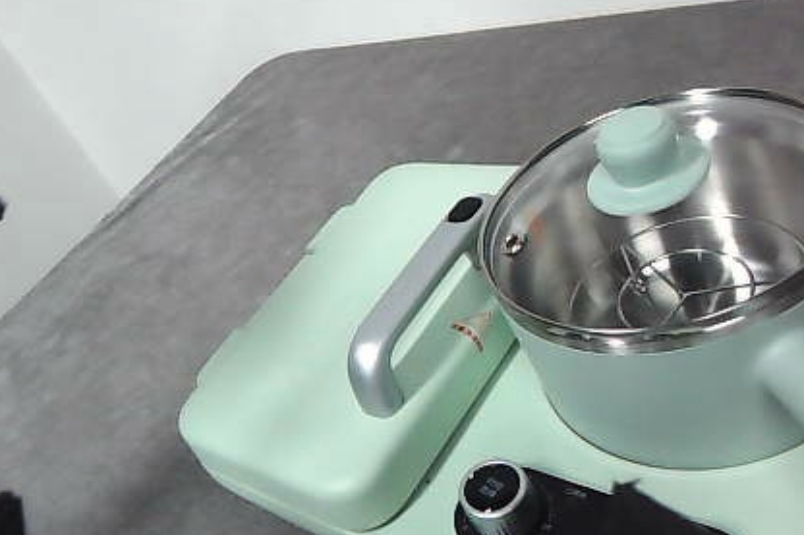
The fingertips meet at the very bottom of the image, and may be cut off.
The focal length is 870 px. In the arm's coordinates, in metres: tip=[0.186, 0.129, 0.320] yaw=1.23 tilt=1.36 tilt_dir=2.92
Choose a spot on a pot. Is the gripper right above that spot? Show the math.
Pot: at (675, 257)
Where the gripper would land: below the picture
Offset right in the picture ≈ 0.087 m
Offset up in the picture ≈ 0.227 m
Picture right, in the arm's axes = (cos(yaw), sin(yaw)) = (cos(1.23), sin(1.23)) = (0.334, 0.942)
Picture up, in the arm's axes = (-sin(yaw), cos(yaw)) = (-0.942, 0.334)
Move = offset right × picture right + offset up × picture up = 0.087 × (0.334, 0.942) + 0.227 × (-0.942, 0.334) = (-0.185, 0.158) m
Goal = tip + move = (0.186, 0.129) + (-0.185, 0.158) = (0.001, 0.287) m
Length of the move = √((-0.185)² + 0.158²) = 0.243 m
Lined up (within 0.02 m)? 0.243 ≥ 0.02, so no
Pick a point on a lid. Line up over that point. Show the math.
Lid: at (692, 213)
Where the gripper would land: below the picture
Offset right in the picture ≈ 0.100 m
Offset up in the picture ≈ 0.236 m
Picture right, in the arm's axes = (cos(yaw), sin(yaw)) = (cos(1.23), sin(1.23)) = (0.334, 0.942)
Picture up, in the arm's axes = (-sin(yaw), cos(yaw)) = (-0.942, 0.334)
Move = offset right × picture right + offset up × picture up = 0.100 × (0.334, 0.942) + 0.236 × (-0.942, 0.334) = (-0.189, 0.173) m
Goal = tip + move = (0.186, 0.129) + (-0.189, 0.173) = (-0.003, 0.302) m
Length of the move = √((-0.189)² + 0.173²) = 0.256 m
Lined up already (within 0.02 m)? 0.256 ≥ 0.02, so no
